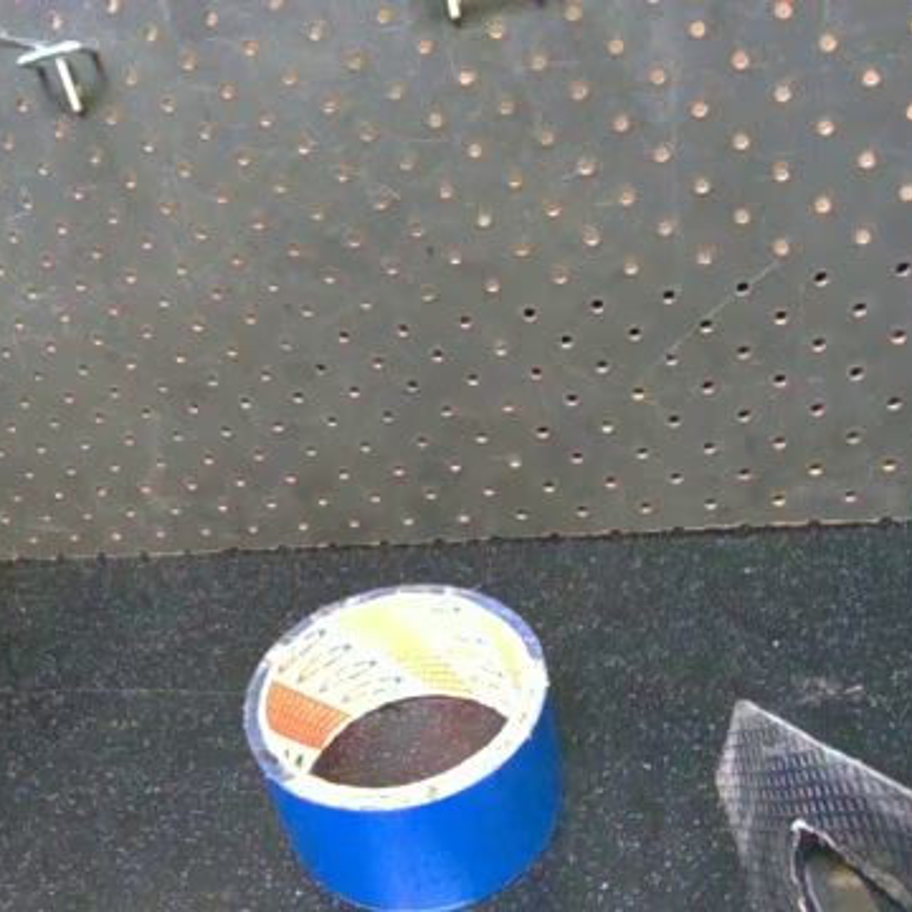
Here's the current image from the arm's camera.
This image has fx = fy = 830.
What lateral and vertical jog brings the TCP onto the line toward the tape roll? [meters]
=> 0.021 m to the right / 0.117 m down.
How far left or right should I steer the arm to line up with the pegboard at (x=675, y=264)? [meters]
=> 0.121 m to the right.
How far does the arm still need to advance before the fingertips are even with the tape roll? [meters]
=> 0.071 m.
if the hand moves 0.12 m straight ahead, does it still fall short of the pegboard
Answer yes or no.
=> Yes.
